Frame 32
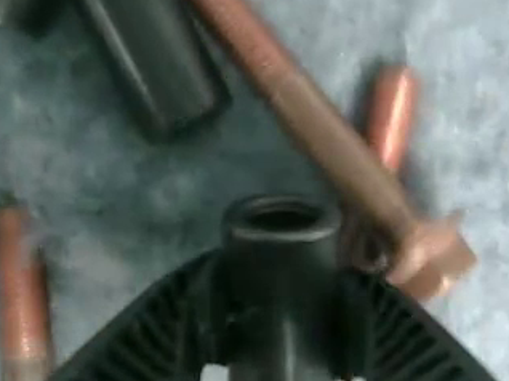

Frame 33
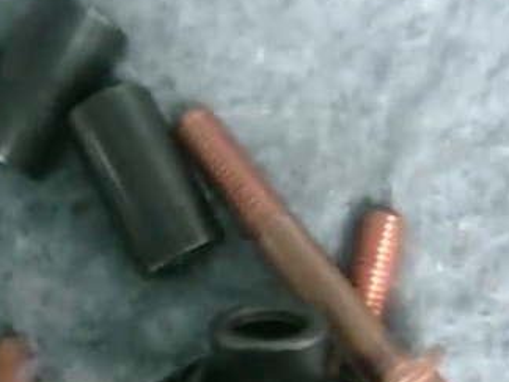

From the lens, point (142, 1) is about 15 centimeters away.
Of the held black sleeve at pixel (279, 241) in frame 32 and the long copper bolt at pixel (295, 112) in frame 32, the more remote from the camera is the long copper bolt.
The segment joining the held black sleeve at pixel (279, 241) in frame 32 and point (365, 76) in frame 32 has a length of 4 centimeters.
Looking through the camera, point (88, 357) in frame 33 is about 14 centimeters away.
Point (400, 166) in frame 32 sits 13 centimeters from the camera.
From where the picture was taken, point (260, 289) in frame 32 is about 11 centimeters away.
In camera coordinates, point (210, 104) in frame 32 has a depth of 13 centimeters.
